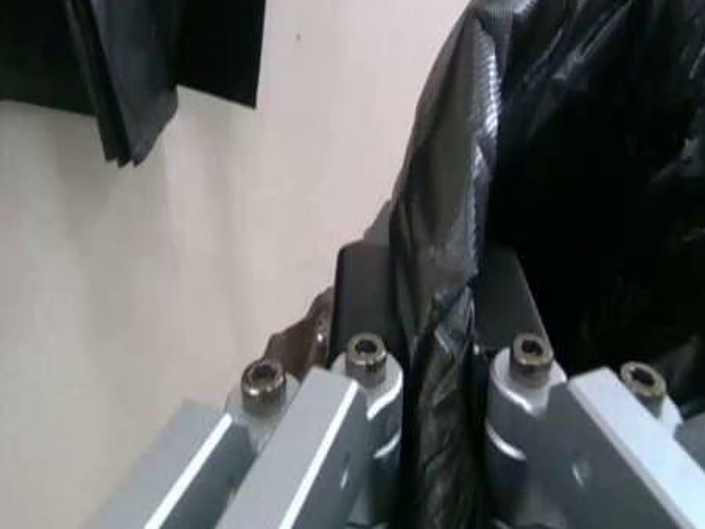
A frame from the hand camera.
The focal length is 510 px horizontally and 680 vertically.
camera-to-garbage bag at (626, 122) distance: 6.5 in
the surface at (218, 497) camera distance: 3.0 in
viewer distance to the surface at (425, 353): 3.8 in
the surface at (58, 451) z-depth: 17.1 in
